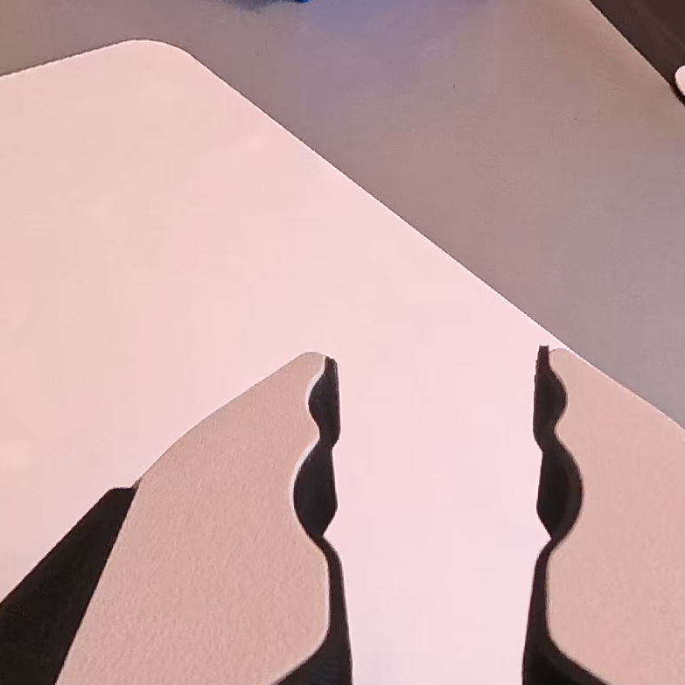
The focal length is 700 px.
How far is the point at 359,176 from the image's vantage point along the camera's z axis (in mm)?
329

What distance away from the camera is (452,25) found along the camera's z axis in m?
0.43

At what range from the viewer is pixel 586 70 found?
1.420 feet

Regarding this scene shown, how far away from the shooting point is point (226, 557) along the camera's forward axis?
0.08 meters

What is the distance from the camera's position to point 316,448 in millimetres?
101

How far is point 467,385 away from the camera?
26.1 centimetres

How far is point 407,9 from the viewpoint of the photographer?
0.44 meters

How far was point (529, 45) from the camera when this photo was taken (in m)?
0.44

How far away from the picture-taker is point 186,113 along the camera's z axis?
0.34m
